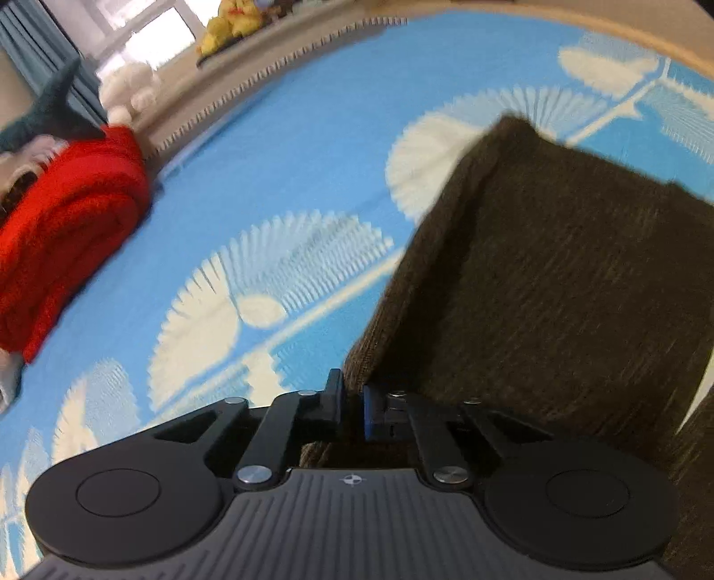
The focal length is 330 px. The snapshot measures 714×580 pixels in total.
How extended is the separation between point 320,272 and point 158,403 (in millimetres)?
202

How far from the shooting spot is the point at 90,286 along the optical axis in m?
0.530

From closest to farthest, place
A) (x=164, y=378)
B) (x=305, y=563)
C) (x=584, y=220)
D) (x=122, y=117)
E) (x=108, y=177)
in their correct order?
1. (x=305, y=563)
2. (x=584, y=220)
3. (x=164, y=378)
4. (x=108, y=177)
5. (x=122, y=117)

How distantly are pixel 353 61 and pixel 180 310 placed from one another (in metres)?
0.597

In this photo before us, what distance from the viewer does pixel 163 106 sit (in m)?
0.794

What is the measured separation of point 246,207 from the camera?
1.265 feet

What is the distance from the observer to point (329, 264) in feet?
0.899

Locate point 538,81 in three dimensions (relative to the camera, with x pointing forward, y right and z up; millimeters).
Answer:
(307, 228, 274)

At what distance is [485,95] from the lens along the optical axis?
1.075ft

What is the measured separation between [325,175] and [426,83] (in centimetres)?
22.0

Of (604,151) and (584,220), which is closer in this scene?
(584,220)

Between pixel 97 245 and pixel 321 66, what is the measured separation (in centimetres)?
62.8

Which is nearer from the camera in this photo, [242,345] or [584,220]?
[584,220]

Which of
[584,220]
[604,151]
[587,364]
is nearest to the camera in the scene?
[587,364]

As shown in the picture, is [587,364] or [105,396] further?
[105,396]

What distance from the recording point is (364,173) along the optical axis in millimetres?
325

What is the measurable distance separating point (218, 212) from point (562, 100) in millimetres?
453

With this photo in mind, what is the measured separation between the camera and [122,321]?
38.3 centimetres

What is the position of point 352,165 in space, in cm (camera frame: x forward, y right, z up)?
(34.2, -0.5, 14.5)

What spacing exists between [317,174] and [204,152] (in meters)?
0.420

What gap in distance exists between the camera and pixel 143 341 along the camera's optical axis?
0.334 meters

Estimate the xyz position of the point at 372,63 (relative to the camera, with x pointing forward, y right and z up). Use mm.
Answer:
(525, 30, 455)

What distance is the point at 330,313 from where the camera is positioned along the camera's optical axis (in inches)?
9.68
